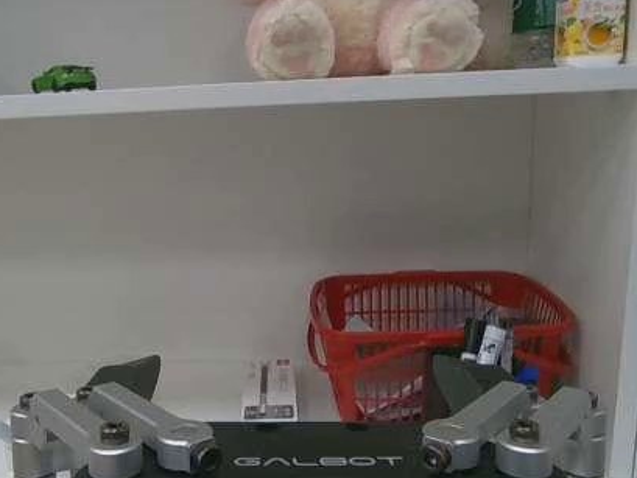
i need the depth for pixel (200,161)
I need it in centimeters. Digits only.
72.0
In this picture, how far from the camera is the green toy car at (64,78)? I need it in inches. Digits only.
20.8
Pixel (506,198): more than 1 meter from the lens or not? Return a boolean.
false
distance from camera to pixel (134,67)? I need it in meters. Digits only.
0.693
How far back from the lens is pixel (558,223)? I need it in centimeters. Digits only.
65.2
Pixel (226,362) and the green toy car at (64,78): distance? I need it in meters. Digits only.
0.407
